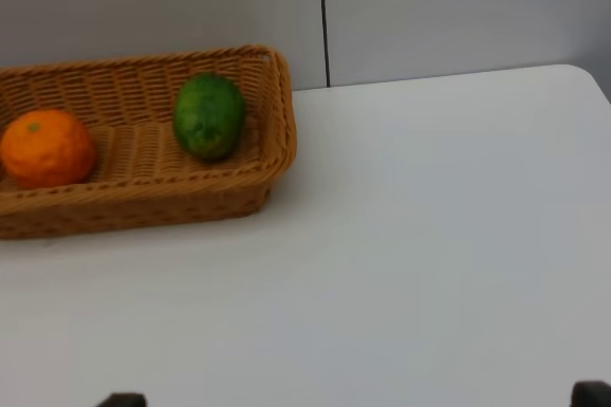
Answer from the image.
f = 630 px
[request] To grasp the green lime-like fruit @ x=208, y=115, what opening width is needed?
[reply] 56 mm
[request] Range to the light tan basket @ x=139, y=206?
[reply] 473 mm
